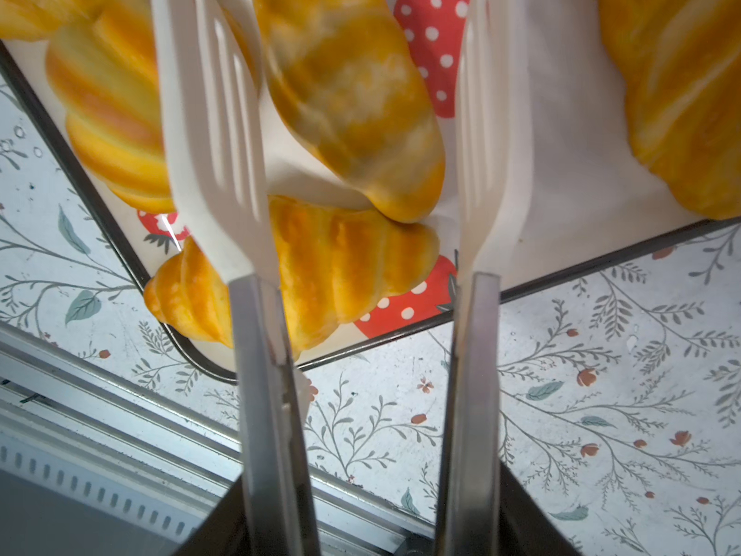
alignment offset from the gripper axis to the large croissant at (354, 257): Left by 0.8 centimetres; up by 3.1 centimetres
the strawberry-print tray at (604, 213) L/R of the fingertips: Right
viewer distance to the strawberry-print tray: 15.8 centimetres
